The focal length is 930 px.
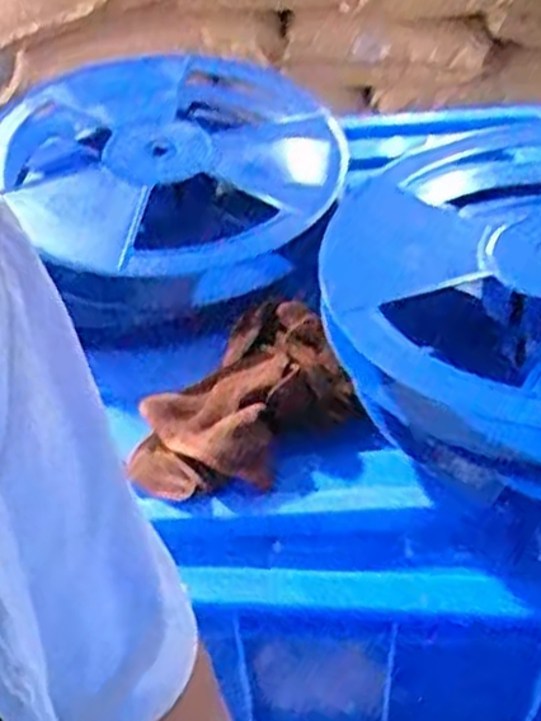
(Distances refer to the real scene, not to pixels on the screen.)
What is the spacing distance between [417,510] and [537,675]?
15.0 centimetres

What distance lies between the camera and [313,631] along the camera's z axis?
2.132 feet

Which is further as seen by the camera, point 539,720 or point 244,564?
point 539,720

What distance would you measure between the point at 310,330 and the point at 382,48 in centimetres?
166.8

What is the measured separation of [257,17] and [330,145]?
136.7cm

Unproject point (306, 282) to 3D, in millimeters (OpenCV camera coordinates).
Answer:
(29, -63, 758)

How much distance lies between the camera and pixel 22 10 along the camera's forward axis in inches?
80.41

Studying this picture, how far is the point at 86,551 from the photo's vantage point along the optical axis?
0.293 metres

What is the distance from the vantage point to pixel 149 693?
12.69 inches

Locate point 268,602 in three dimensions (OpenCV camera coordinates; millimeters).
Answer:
(-1, 167, 636)

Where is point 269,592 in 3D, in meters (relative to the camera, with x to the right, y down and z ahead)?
(0.000, 0.159, 0.634)

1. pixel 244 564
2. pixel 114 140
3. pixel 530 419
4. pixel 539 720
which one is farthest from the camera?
pixel 114 140

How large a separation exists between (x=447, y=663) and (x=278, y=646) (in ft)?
0.401

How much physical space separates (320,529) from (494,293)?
20.2 centimetres

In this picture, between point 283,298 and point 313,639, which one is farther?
point 283,298

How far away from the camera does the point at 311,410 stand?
2.266ft

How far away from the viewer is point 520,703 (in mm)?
681

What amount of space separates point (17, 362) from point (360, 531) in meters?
0.414

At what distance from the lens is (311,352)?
713 mm

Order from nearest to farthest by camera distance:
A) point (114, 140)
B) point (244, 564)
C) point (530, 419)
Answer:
point (530, 419), point (244, 564), point (114, 140)

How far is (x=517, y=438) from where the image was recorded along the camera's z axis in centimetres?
57.9

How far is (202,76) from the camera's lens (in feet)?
3.023

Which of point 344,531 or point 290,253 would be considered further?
point 290,253
